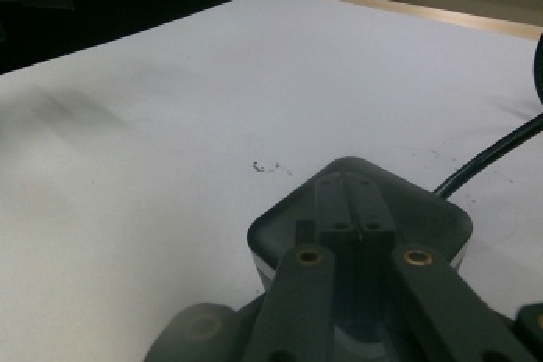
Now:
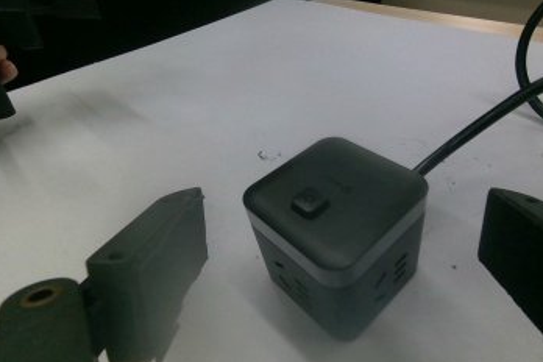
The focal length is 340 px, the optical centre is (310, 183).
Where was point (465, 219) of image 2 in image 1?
[491, 244]
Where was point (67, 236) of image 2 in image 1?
[32, 265]
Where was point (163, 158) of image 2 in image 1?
[145, 169]
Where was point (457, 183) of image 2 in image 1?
[478, 201]
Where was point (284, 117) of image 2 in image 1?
[281, 123]
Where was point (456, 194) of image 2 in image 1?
[478, 214]
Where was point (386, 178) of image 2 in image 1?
[420, 212]
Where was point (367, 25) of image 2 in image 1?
[363, 22]
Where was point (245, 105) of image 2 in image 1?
[236, 108]
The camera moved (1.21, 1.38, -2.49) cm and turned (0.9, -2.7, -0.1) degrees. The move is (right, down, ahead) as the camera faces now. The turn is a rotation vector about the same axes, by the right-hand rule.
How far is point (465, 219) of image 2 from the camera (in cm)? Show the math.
Match in image 1: (491, 244)
Lens distortion: small
With the camera's turn undone = (491, 244) rotated by (-0.9, 2.7, 0.1) degrees = (513, 252)
Parallax in x = 513 − 465 = 48 px
Pixels from centre = 513 − 310 = 203 px
Depth = (focal length × move right − pixels from centre × move ahead) ÷ parallax = (340 × 1.21 − 203 × (-2.49)) ÷ 48 = (411.4 − (-505.47)) ÷ 48 = 916.87 ÷ 48 = 19.1 cm
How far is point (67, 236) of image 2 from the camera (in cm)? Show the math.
Match in image 1: (32, 265)
Lens distortion: small
With the camera's turn undone = (32, 265) rotated by (-0.9, 2.7, 0.1) degrees = (57, 267)
Parallax in y = 267 − 236 = 31 px
Pixels from centre = 267 − 183 = 84 px
Depth = (focal length × move down − pixels from centre × move ahead) ÷ parallax = (340 × 1.38 − 84 × (-2.49)) ÷ 31 = (469.2 − (-209.16)) ÷ 31 = 678.36 ÷ 31 = 21.9 cm
